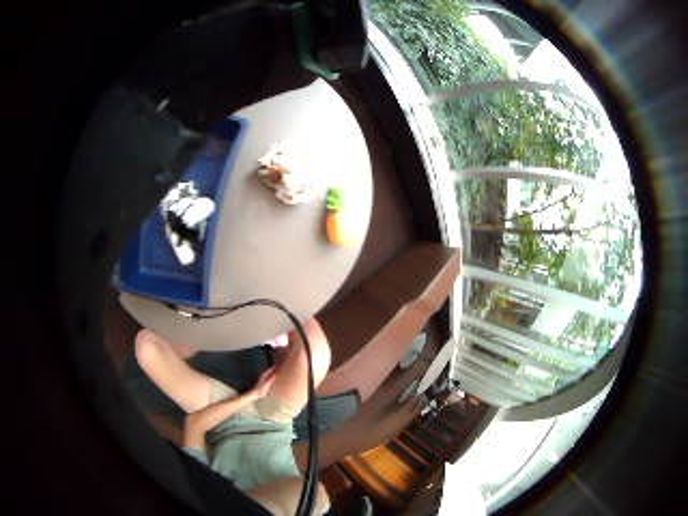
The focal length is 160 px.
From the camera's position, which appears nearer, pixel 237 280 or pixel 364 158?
pixel 237 280

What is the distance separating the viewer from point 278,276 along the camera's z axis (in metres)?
0.412

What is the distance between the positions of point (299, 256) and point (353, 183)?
0.281 m

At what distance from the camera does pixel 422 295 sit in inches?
34.97

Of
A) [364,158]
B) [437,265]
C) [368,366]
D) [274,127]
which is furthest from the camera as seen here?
[437,265]

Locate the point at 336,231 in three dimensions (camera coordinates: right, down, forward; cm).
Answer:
(-3.6, -4.9, 45.3)

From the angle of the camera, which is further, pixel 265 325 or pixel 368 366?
pixel 368 366

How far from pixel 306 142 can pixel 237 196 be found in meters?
0.234

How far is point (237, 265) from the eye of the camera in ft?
1.163

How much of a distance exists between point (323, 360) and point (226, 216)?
48.1 centimetres

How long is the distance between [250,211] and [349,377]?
0.846m

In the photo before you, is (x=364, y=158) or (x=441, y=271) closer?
(x=364, y=158)

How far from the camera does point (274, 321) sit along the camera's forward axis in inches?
16.45

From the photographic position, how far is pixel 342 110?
1.393 ft

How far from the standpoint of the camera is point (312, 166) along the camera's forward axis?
41.7 centimetres

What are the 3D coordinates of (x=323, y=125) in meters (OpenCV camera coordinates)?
(-0.076, -0.366, 0.406)

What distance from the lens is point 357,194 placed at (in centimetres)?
51.0

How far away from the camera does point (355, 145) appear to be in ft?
1.558

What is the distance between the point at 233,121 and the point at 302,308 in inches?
19.78

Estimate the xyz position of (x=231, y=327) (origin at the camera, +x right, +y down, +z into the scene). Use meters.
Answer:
(-0.322, 0.217, 0.350)

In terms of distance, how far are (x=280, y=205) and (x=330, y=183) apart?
0.157 m

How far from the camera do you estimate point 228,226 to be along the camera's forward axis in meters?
0.335

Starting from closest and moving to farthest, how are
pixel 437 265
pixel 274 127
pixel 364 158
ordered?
pixel 274 127 → pixel 364 158 → pixel 437 265
